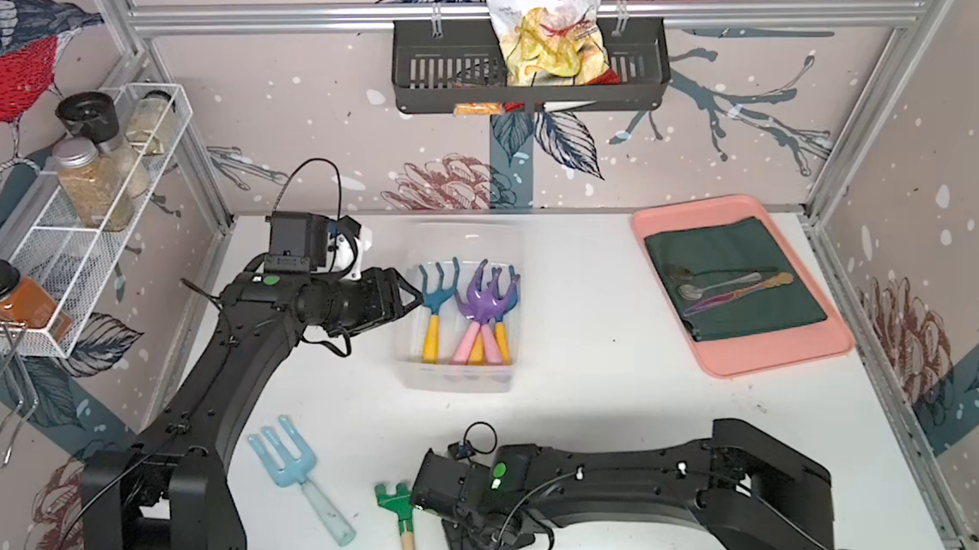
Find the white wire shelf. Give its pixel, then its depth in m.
(95, 189), 0.729 m
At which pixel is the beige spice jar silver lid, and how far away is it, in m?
(99, 196), 0.736 m
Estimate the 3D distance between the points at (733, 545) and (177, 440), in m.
0.417
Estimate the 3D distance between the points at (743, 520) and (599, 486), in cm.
12.4
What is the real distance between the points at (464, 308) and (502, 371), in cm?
13.6
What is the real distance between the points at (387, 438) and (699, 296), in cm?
57.9
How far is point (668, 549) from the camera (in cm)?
83.2
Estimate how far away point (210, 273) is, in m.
1.213
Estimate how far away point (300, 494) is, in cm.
87.3
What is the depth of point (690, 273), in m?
1.130
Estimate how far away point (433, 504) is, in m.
0.666
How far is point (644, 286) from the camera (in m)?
1.123
